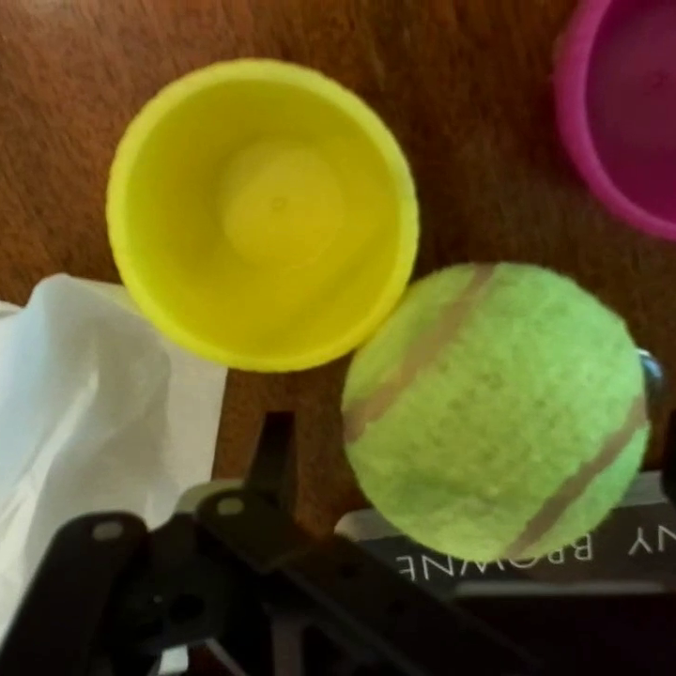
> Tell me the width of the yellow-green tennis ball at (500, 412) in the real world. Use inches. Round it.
2 in
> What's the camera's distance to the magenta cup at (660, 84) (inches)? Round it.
6 in
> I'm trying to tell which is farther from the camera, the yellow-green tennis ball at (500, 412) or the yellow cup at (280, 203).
the yellow cup
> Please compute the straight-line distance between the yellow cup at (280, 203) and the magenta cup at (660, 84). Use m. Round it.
0.09 m
